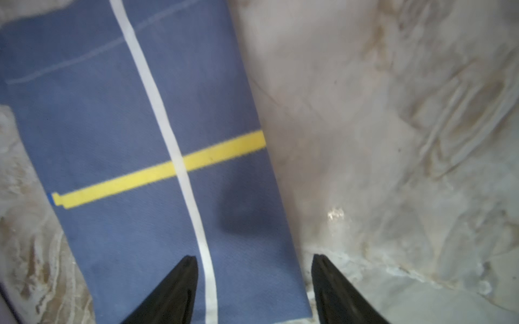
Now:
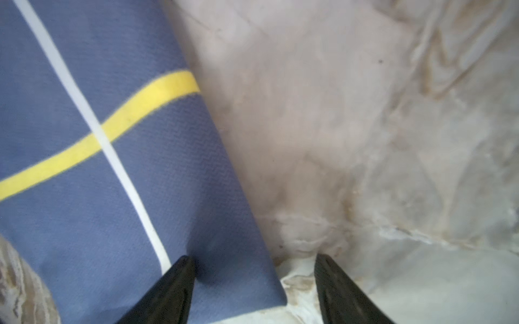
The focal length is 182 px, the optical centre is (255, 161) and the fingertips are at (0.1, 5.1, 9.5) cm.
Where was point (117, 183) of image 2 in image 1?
[181, 203]
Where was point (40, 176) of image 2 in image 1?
[113, 189]
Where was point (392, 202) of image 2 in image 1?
[398, 248]
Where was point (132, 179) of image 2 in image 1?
[197, 202]
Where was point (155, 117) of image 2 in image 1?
[234, 161]
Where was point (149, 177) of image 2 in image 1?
[215, 203]
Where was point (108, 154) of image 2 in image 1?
[180, 179]
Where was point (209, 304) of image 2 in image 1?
[250, 315]
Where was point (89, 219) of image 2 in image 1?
[147, 230]
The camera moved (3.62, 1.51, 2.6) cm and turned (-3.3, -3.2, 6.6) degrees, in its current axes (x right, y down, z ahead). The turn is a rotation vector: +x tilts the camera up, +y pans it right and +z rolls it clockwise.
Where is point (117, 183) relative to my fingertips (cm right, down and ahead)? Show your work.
Same point in image 1: (181, 203)
Lens distortion: small
Corrected for the turn = (181, 203) rotated by (3.3, 3.2, -6.6) degrees = (198, 199)
Disparity in x = 198 − 117 = 81 px
Pixels from centre = 198 − 255 = -57 px
Depth = (focal length × move right − pixels from centre × move ahead) / disparity = (182 × 3.62 − (-57) × 2.6) / 81 = (658.84 − (-148.2)) / 81 = 807.04 / 81 = 10.0 cm
Right of the camera = (x − centre x) × depth / focal length = (117 − 255) × 10.0 / 182 = -7.6 cm
Down from the camera = (y − centre y) × depth / focal length = (183 − 161) × 10.0 / 182 = 1.2 cm
Offset = (right, down, depth) − fingertips = (-7.6, 1.2, 10.0) − (0.1, 5.1, 9.5) = (-7.7, -3.9, 0.5) cm
Between the fingers? no
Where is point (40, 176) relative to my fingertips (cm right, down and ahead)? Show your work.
Same point in image 1: (113, 189)
Lens distortion: small
Corrected for the turn = (113, 189) rotated by (3.3, 3.2, -6.6) degrees = (133, 192)
Disparity in x = 133 − 40 = 93 px
Pixels from centre = 133 − 255 = -122 px
Depth = (focal length × move right − pixels from centre × move ahead) / disparity = (182 × 3.62 − (-122) × 2.6) / 93 = (658.84 − (-317.2)) / 93 = 976.04 / 93 = 10.5 cm
Right of the camera = (x − centre x) × depth / focal length = (40 − 255) × 10.5 / 182 = -12.4 cm
Down from the camera = (y − centre y) × depth / focal length = (176 − 161) × 10.5 / 182 = 0.9 cm
Offset = (right, down, depth) − fingertips = (-12.4, 0.9, 10.5) − (0.1, 5.1, 9.5) = (-12.5, -4.2, 1.0) cm
Between the fingers? no
